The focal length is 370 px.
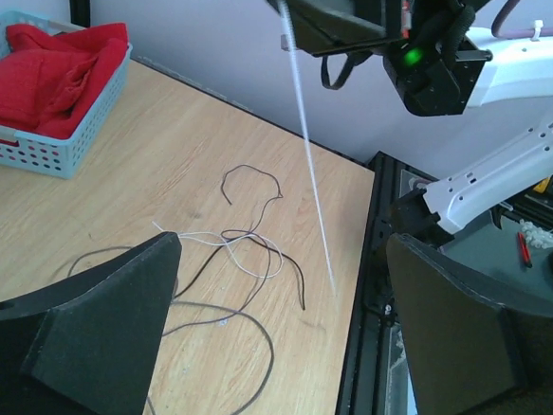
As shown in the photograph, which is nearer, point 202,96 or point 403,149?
point 202,96

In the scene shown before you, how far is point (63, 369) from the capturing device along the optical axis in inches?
2.86

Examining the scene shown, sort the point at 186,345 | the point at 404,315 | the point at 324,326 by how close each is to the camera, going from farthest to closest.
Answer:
the point at 324,326
the point at 186,345
the point at 404,315

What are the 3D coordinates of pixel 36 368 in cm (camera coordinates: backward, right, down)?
(-6.5, -4.2, 2.8)

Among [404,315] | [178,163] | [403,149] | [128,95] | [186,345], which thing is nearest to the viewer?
[404,315]

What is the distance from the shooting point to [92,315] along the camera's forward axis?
0.274ft

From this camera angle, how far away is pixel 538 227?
0.852 m

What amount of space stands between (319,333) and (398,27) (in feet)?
1.360

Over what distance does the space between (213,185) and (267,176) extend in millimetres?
105

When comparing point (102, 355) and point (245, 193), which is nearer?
point (102, 355)

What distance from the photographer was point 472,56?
0.996ft

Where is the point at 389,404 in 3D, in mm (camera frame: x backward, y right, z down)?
(-475, 145, 252)

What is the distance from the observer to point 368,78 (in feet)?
2.436

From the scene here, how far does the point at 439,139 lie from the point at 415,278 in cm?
76.6

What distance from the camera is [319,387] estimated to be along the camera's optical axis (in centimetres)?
46.4

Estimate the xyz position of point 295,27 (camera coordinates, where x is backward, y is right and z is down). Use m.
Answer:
(-0.186, 0.010, -0.092)

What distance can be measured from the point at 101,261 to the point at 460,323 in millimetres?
476

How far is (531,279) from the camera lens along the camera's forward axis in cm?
72.2

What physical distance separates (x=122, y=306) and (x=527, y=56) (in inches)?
14.62

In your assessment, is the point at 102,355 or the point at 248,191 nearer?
the point at 102,355

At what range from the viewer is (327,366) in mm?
485

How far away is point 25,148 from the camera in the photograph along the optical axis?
0.490 m

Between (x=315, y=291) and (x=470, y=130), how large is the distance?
1.620 ft
